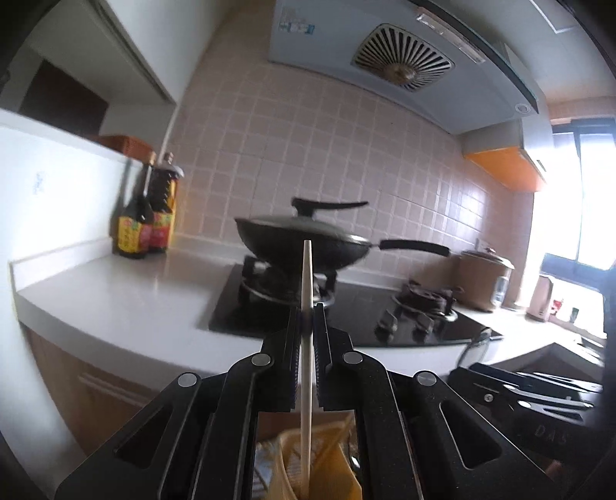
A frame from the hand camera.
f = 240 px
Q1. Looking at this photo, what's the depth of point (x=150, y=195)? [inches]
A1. ~20.7in.

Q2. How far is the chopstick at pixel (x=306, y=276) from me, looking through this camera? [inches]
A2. ~5.4in.

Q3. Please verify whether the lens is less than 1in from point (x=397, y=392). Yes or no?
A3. No.

